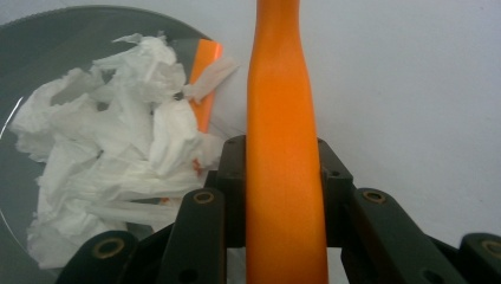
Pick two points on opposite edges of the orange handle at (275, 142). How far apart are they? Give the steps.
Physical size ≈ 2.3 cm
Endpoints: (247, 143), (316, 141)
Apparent size = √((316 - 247)² + (143 - 141)²) = 69 px
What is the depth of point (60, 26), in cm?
20.2
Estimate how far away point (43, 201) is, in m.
0.128
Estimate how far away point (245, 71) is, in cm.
18.0
